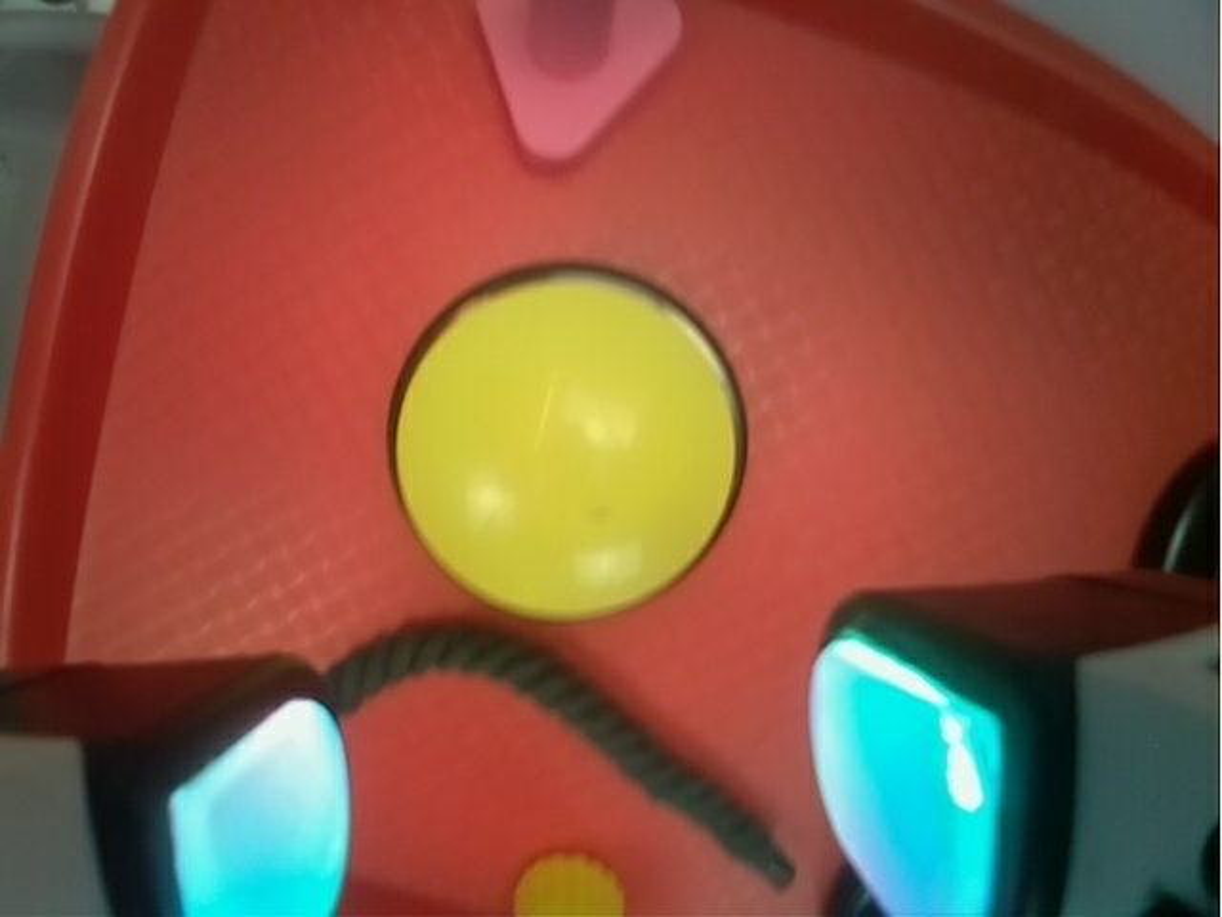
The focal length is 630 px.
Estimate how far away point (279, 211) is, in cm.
15.3
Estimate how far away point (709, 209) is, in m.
0.153
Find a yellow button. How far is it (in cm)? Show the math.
Position in the image: (566, 442)
Edges: (392, 443), (743, 443)
Apparent span = 743 − 392 = 351 px
Actual span ≈ 7.2 cm
Distance = focal length × actual span / apparent span = 630 × 7.2 / 351 = 12.9 cm
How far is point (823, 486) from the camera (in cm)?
16.1
